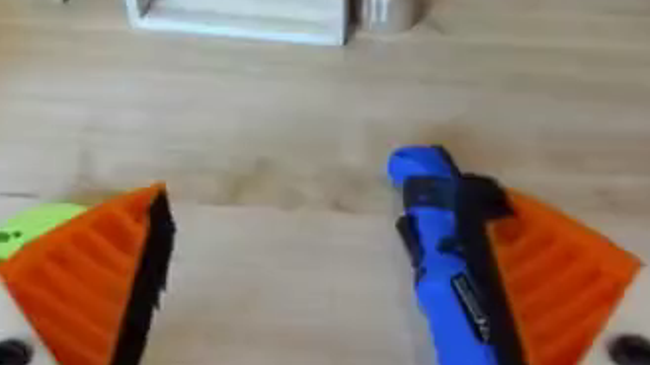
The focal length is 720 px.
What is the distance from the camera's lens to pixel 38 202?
1.626 feet

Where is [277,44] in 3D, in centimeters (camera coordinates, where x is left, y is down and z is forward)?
(4.0, -11.6, 59.9)

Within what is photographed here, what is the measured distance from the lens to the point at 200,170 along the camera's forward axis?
0.51m

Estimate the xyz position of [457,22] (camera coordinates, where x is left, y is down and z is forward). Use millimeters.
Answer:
(-112, -137, 615)

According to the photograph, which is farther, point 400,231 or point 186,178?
point 186,178

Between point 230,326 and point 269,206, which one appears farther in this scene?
point 269,206

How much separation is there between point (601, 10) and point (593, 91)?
103 mm

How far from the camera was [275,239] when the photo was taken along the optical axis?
1.565 feet

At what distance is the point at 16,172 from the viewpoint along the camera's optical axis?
51.1 centimetres

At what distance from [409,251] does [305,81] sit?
0.612 ft

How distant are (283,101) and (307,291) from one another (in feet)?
0.55

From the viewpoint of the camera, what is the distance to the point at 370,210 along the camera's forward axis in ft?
1.61

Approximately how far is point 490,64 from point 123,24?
0.31 m

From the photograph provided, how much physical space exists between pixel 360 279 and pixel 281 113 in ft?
0.51

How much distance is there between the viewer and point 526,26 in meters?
0.61

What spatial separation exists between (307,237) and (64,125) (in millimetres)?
211

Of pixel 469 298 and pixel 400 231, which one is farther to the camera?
pixel 400 231

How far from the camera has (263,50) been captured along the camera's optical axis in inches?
23.37

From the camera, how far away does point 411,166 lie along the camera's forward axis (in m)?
0.48

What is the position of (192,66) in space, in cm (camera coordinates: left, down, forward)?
(10.8, -9.5, 58.1)

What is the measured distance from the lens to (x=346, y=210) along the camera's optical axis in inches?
19.38

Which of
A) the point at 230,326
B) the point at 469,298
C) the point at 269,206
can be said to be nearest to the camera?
the point at 469,298

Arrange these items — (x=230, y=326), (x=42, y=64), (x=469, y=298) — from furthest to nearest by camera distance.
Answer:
(x=42, y=64), (x=230, y=326), (x=469, y=298)
